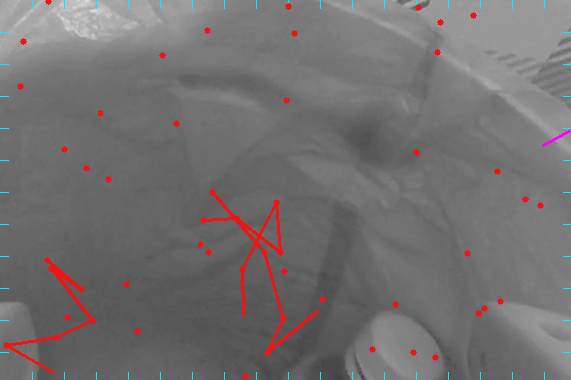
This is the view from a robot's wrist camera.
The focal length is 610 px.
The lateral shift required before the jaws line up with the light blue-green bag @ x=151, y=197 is 4 cm left.
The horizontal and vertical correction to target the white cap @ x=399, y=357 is 5 cm right and 9 cm down.
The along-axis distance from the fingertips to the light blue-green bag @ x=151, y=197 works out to 13 cm.
